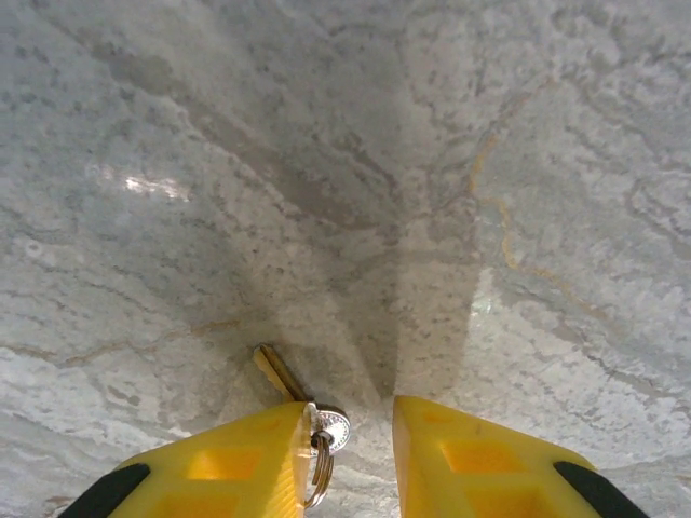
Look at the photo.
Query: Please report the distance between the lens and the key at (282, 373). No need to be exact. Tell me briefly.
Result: 9 centimeters or so.
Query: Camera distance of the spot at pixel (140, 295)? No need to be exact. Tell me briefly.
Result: Estimated at 8 centimeters.
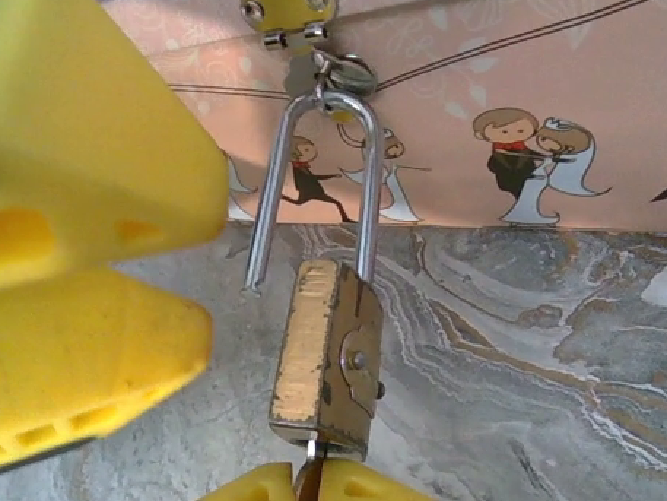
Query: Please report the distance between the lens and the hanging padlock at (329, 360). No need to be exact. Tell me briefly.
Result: 8 centimeters or so.
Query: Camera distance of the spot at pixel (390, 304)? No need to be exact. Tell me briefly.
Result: Estimated at 16 centimeters.
